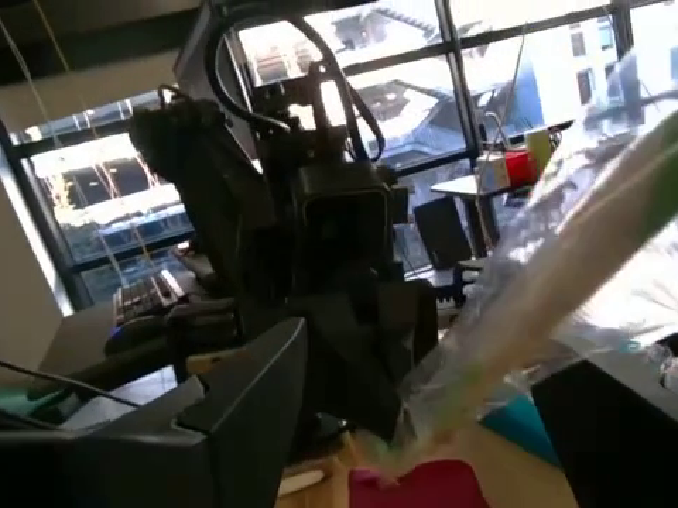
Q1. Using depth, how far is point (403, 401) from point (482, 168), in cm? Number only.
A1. 214.4

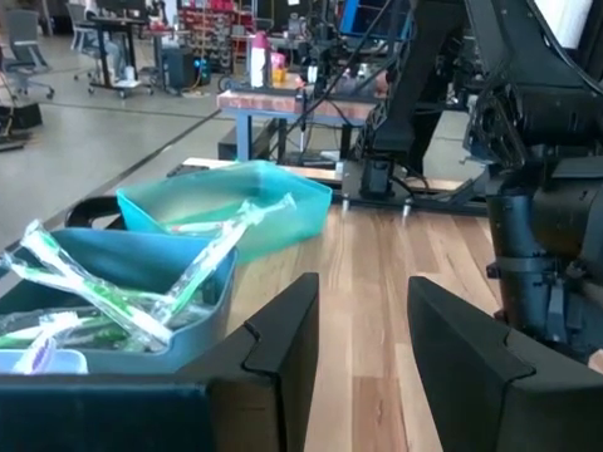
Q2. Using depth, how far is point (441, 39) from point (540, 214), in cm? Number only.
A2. 33.9

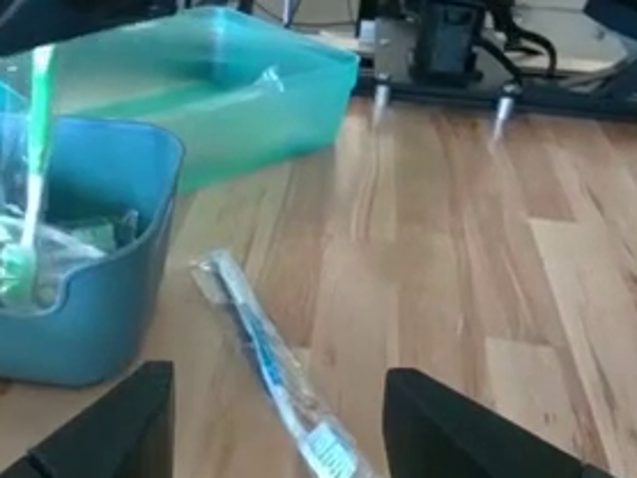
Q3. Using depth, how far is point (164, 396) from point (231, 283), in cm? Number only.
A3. 31.9

